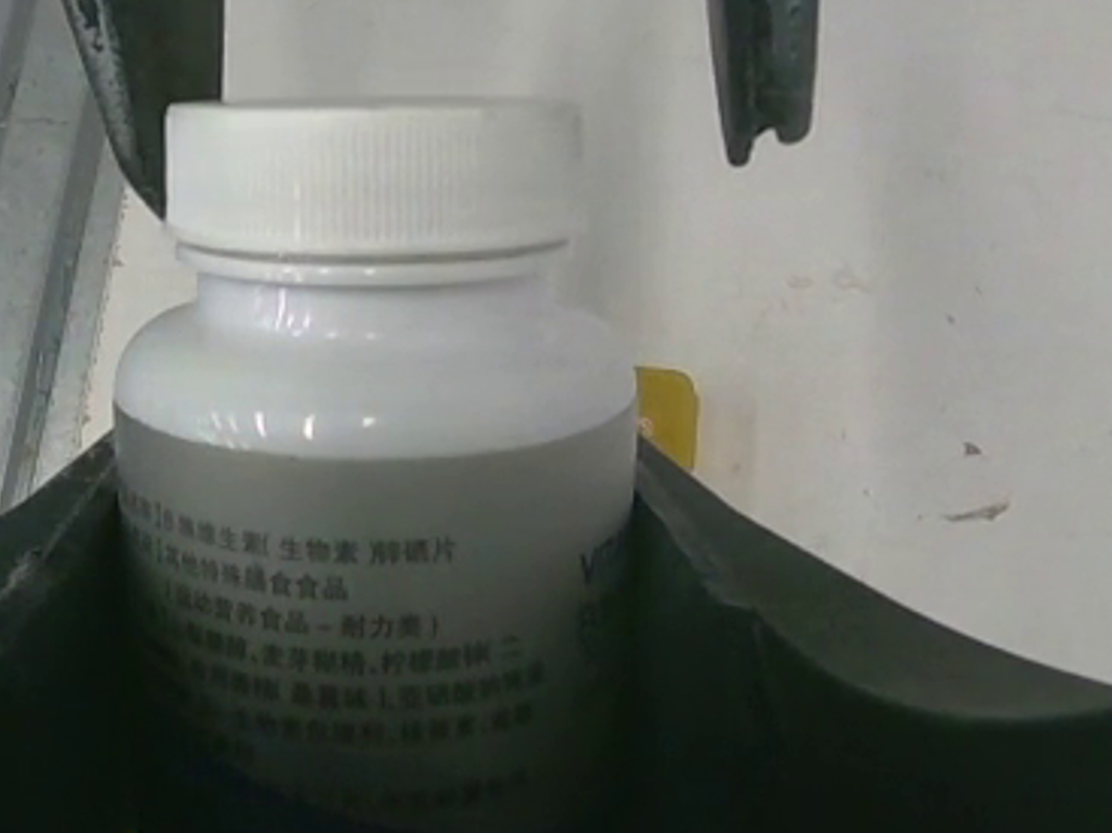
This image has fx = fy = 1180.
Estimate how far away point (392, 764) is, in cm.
9.8
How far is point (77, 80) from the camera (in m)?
0.353
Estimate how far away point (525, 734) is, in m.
0.101
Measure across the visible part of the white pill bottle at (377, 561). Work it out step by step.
Real size ≈ 4.5 cm
Opposite edges: (128, 561), (625, 561)
Size in the image = 625 - 128 = 497 px
